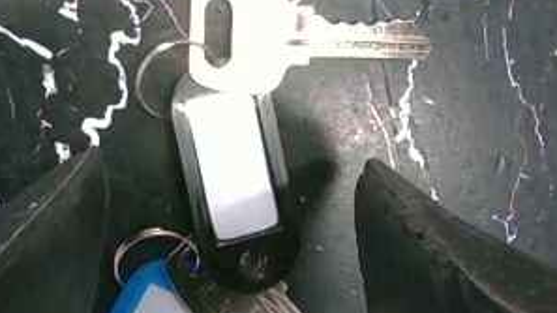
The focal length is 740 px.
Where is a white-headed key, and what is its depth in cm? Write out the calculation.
Location: (276, 34)
Opposite edges: (190, 32), (421, 32)
Span in the image = 421 - 190 = 231 px
Real span: about 5.0 cm
Distance = focal length * real span / span in the image = 740 * 5.0 / 231 = 16.0 cm
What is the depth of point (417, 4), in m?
0.159
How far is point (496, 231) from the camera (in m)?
0.170
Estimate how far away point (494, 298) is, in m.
0.076
